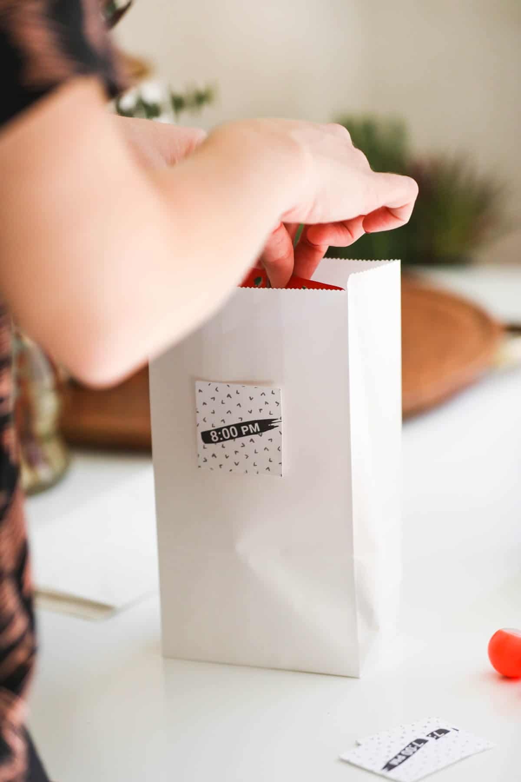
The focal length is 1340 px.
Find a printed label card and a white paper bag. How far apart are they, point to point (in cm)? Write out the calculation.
Printed label card: pixel (238, 428), depth ≈ 78.6 cm
White paper bag: pixel (298, 509), depth ≈ 78.5 cm
Difference across the image ≈ 5.9 cm
Depth difference = 78.6 − 78.5 = 0.1 cm
Straight-line distance = √(difference across the image² + depth difference²) = √(5.9² + 0.1²) = 5.9 cm
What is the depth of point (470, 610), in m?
0.867
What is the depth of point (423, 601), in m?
0.884
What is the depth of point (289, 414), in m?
0.777
